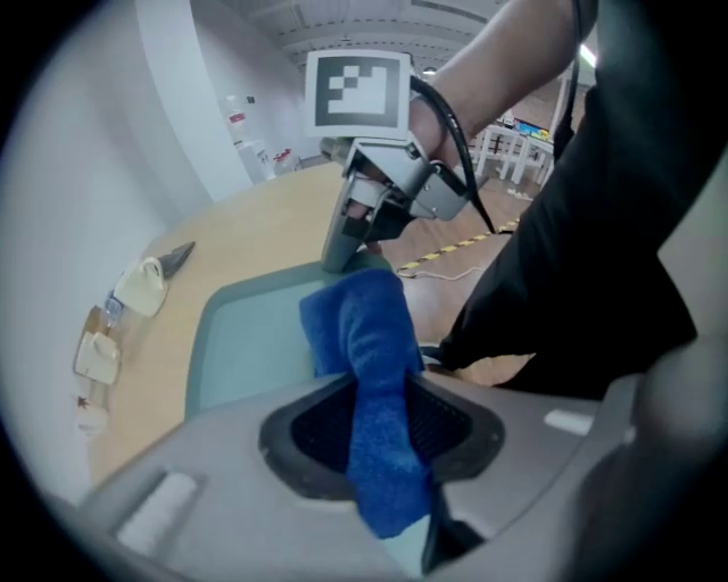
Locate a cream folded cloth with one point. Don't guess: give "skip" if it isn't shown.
skip
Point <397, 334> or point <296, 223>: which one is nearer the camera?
point <397, 334>
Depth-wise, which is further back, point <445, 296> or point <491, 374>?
point <445, 296>
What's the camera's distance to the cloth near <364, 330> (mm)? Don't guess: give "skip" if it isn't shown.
108
